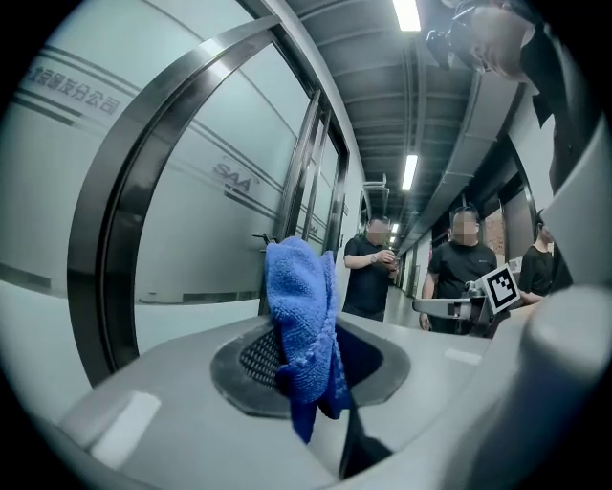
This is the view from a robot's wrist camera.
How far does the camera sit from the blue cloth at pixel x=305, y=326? 7.6 cm
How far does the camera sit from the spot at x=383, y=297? 107.0 cm
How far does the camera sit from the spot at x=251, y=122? 53.0 cm
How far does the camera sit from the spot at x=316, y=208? 120.8 cm
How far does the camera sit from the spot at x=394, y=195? 316.4 cm
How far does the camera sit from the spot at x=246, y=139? 53.5 cm
